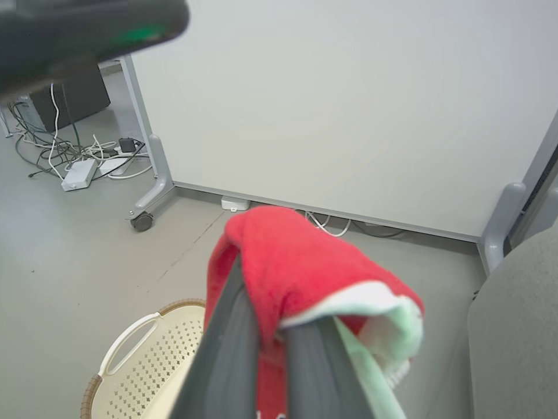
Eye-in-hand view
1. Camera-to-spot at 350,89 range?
approx. 24.0 inches
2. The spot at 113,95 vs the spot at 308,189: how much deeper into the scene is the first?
approx. 53.9 inches
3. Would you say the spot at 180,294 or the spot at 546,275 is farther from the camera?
the spot at 180,294
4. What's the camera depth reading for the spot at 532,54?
approx. 18.5 inches
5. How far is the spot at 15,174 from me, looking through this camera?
approx. 47.9 inches
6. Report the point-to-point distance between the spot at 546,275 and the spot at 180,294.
approx. 26.7 inches
